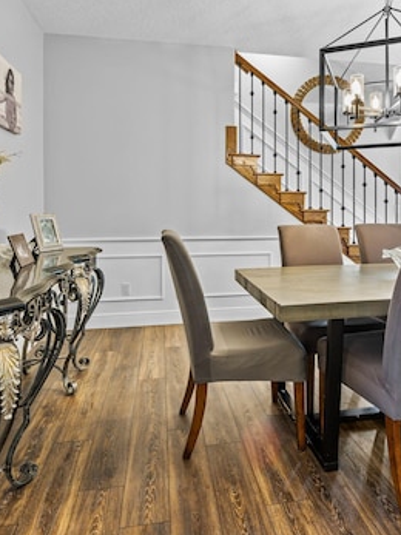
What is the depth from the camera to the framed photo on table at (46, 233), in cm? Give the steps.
Opposite edges: (42, 213), (50, 251)
Real size across the line of sight ≈ 25.6 cm
Size in the image = √((50 − 42)² + (251 − 213)²) = 39 px
Focal length ≈ 420 px
Depth = focal length × real size ÷ size in the image = 420 × 25.6 ÷ 39 = 275.7 cm
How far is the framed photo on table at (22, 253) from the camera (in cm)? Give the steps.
Opposite edges: (16, 233), (27, 266)
Real size across the line of sight ≈ 16.4 cm
Size in the image = √((27 − 16)² + (266 − 233)²) = 35 px
Depth = focal length × real size ÷ size in the image = 420 × 16.4 ÷ 35 = 196.8 cm
